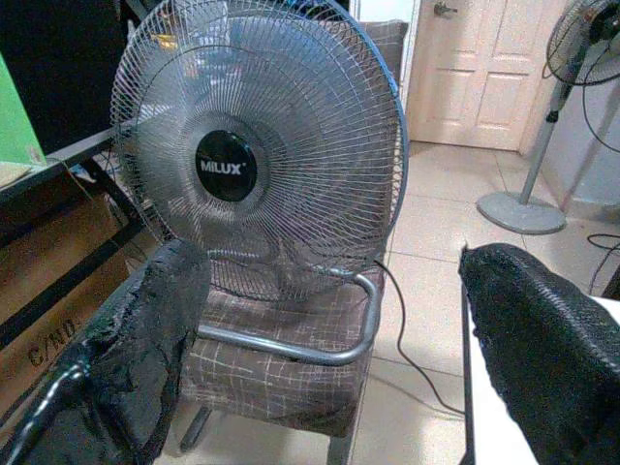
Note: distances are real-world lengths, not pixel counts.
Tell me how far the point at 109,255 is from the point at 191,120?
1.458ft

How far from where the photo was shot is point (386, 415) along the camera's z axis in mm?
892

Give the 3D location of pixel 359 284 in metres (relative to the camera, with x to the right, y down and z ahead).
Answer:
(0.089, 0.099, 0.705)

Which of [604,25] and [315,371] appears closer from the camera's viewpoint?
[315,371]

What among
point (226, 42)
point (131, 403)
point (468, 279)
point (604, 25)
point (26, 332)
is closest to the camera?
point (131, 403)

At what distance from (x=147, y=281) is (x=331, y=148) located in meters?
0.37

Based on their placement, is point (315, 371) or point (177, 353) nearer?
point (177, 353)

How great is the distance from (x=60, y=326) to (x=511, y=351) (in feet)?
3.02

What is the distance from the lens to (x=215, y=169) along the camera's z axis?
476 mm

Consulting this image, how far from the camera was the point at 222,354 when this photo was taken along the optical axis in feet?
1.96

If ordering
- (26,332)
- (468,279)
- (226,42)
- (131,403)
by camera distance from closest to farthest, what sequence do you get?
(131,403) < (468,279) < (226,42) < (26,332)

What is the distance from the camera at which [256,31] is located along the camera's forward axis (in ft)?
1.35

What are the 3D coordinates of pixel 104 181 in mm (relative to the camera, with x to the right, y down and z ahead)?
(-407, -93, 774)

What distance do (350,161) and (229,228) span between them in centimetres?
19.0

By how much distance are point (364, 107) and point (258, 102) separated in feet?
0.39

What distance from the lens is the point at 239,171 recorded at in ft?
1.52

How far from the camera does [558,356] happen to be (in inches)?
2.57

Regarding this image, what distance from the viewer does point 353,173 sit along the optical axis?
1.438ft

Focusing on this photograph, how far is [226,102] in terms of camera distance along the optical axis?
44.6 cm

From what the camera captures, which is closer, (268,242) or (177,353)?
(177,353)

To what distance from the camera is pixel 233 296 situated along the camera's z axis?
0.69 m

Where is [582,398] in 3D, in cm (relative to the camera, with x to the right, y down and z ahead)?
(4.2, 2.6, 6.0)

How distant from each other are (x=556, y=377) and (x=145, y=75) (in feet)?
1.74
